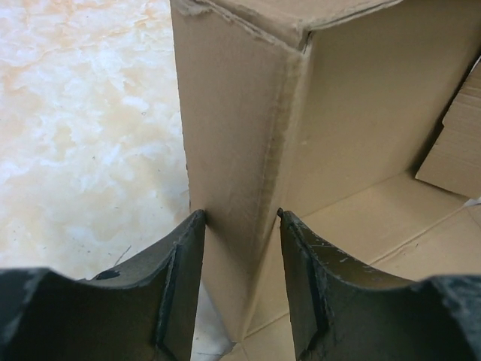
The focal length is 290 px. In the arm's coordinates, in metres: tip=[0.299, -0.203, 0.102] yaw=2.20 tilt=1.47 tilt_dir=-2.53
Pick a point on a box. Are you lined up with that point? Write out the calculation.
Box: pixel (314, 101)
Going straight down, the gripper lands at: (246, 218)
Offset right in the image ≈ 0.036 m
Offset up in the image ≈ 0.067 m
Image right, in the arm's axes = (cos(yaw), sin(yaw)) = (cos(2.20), sin(2.20)) = (-0.589, 0.808)
Image up, in the arm's axes = (-sin(yaw), cos(yaw)) = (-0.808, -0.589)
Move = offset right * image right + offset up * image up = 0.036 * (-0.589, 0.808) + 0.067 * (-0.808, -0.589) = (-0.075, -0.010) m
Goal = tip + move = (0.299, -0.203) + (-0.075, -0.010) = (0.224, -0.213) m
Distance to move = sqrt((-0.075)^2 + (-0.010)^2) = 0.076 m
Lined up (within 0.02 m)? 0.076 >= 0.02, so no
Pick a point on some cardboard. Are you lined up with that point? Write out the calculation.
Cardboard: pixel (452, 165)
Going straight down, the gripper lands at: (246, 218)
Offset right in the image ≈ 0.208 m
Offset up in the image ≈ 0.101 m
Image right, in the arm's axes = (cos(yaw), sin(yaw)) = (cos(2.20), sin(2.20)) = (-0.589, 0.808)
Image up, in the arm's axes = (-sin(yaw), cos(yaw)) = (-0.808, -0.589)
Move = offset right * image right + offset up * image up = 0.208 * (-0.589, 0.808) + 0.101 * (-0.808, -0.589) = (-0.204, 0.109) m
Goal = tip + move = (0.299, -0.203) + (-0.204, 0.109) = (0.095, -0.094) m
Distance to move = sqrt((-0.204)^2 + 0.109^2) = 0.231 m
Lined up (within 0.02 m)? 0.231 >= 0.02, so no
